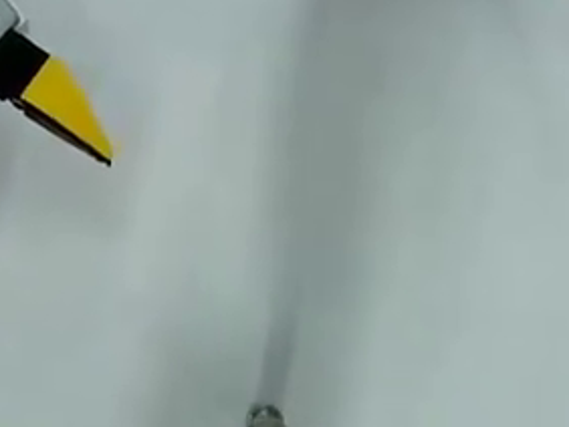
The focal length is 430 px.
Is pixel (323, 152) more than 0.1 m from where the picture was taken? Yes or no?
yes
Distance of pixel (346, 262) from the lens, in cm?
21.1 cm
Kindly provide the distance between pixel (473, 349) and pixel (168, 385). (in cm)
15.7 cm
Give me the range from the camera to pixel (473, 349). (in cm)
20.3 cm
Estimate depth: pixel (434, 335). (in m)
0.203 m
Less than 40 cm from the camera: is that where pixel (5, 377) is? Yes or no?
yes
